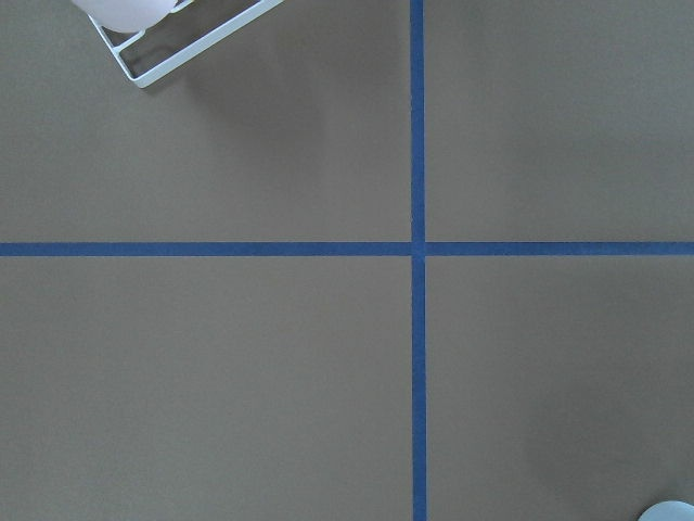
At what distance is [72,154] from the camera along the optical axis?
1.234 feet

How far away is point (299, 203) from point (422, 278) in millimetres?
105

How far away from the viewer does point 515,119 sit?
37.1 cm

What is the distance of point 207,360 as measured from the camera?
37.0 cm

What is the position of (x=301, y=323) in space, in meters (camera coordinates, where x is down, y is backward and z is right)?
(0.044, -0.369, -0.033)

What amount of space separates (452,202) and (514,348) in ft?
0.379

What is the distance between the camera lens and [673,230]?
14.46 inches

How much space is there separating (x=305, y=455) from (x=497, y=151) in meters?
0.263

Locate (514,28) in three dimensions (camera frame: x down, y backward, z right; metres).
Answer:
(-0.174, -0.374, 0.124)

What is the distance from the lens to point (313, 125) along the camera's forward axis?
374 millimetres

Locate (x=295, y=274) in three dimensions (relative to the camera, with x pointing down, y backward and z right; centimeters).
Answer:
(0.8, -37.0, -3.8)

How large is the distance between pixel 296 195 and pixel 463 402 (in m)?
0.193

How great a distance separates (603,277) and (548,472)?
147 mm

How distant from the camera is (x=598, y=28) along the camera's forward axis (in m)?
0.373

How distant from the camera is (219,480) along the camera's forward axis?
367mm

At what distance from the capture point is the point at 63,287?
373 mm

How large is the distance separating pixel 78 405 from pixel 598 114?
0.438 m

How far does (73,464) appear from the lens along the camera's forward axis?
1.211ft
